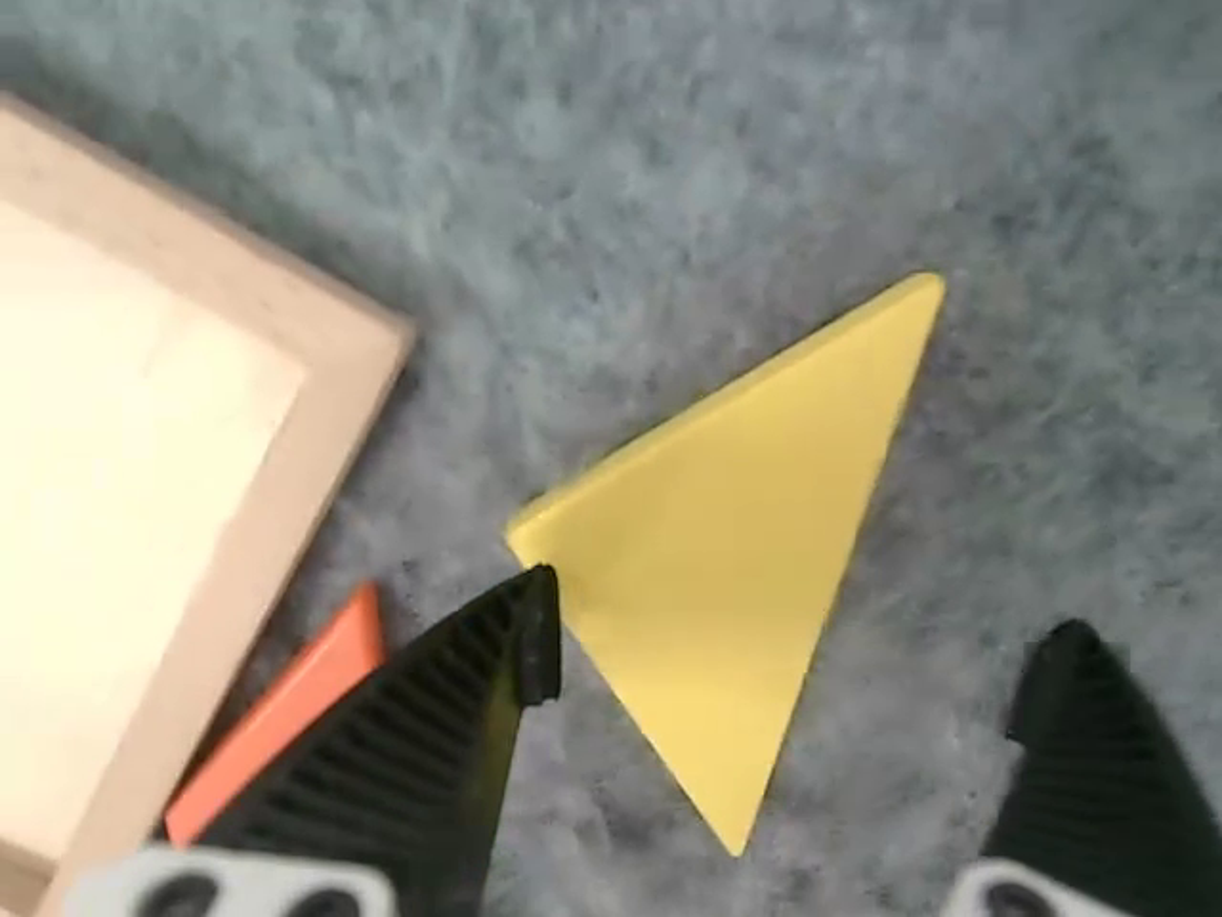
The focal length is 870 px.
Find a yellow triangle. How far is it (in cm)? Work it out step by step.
Pixel: (701, 549)
Opposite edges: (585, 474), (845, 569)
Span in the image = √((845 − 585)² + (569 − 474)²) = 277 px
Real span ≈ 4.4 cm
Depth = focal length × real span / span in the image = 870 × 4.4 / 277 = 13.8 cm
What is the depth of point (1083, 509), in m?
0.141
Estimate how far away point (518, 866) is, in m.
0.155
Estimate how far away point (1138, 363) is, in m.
0.134
